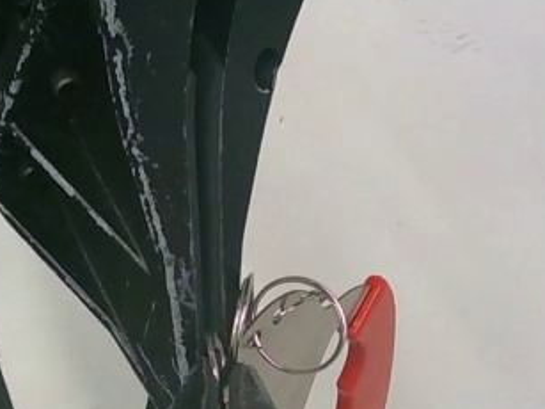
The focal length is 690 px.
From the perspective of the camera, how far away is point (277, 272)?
493 mm

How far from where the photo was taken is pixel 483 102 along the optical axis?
0.62m

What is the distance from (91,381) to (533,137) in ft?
1.35

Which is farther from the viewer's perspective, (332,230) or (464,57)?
(464,57)

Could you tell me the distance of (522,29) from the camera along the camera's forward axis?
690 mm

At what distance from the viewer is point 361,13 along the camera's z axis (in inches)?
26.95

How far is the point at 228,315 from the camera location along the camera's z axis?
15.3 centimetres

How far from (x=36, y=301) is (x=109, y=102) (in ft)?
1.11

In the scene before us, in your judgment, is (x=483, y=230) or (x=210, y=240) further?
(x=483, y=230)

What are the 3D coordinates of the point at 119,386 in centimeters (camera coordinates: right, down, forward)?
(-9.8, 11.6, 42.8)

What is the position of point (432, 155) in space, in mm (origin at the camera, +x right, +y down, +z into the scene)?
(128, -38, 578)

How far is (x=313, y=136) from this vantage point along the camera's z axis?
0.58 m

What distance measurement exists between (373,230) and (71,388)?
9.71 inches

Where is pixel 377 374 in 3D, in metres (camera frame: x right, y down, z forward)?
(0.033, 0.053, 0.213)

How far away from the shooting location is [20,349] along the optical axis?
43.9 centimetres

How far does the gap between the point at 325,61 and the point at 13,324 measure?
35.4cm

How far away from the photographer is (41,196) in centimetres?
17.4

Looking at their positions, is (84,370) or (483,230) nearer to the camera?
(84,370)

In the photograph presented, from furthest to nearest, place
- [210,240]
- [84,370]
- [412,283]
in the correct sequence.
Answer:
[412,283], [84,370], [210,240]

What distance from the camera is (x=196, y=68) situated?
148 mm

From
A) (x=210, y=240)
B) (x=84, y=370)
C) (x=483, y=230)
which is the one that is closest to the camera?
(x=210, y=240)

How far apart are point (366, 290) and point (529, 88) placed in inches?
19.76

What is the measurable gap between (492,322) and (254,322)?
36.9 cm
